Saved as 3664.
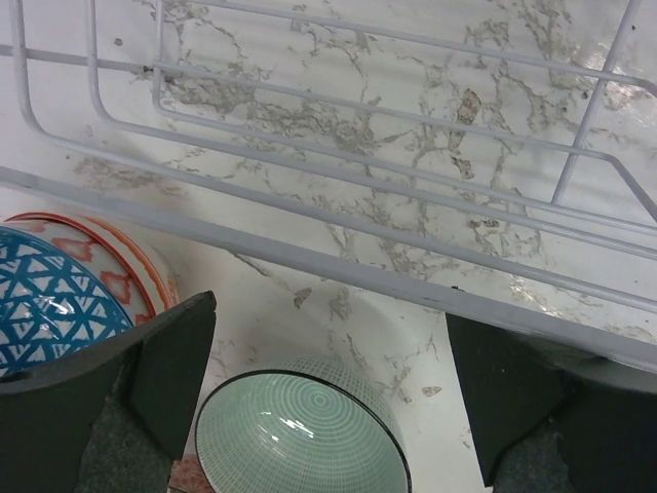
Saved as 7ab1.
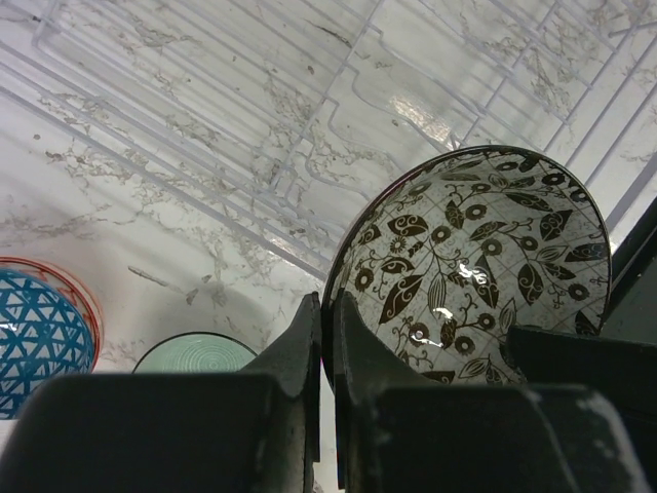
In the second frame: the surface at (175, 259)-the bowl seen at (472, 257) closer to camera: the bowl seen at (472, 257)
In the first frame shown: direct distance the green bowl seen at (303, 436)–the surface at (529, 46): 0.236 m
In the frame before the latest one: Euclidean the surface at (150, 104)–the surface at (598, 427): 0.239 m
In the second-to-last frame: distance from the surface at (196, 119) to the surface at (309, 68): 0.069 m
